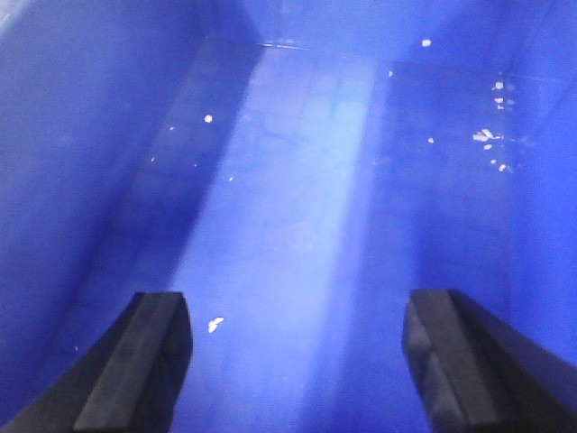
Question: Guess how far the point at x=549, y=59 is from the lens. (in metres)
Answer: About 0.343 metres.

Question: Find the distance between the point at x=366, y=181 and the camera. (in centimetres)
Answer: About 37.8 centimetres.

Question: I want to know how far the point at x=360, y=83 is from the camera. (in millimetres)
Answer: About 440 millimetres.

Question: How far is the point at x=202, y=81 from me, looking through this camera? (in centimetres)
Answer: About 44.8 centimetres.

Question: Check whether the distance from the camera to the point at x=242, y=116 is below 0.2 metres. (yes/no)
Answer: No.

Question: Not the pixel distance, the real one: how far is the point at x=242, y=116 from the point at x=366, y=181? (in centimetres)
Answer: About 13.3 centimetres.

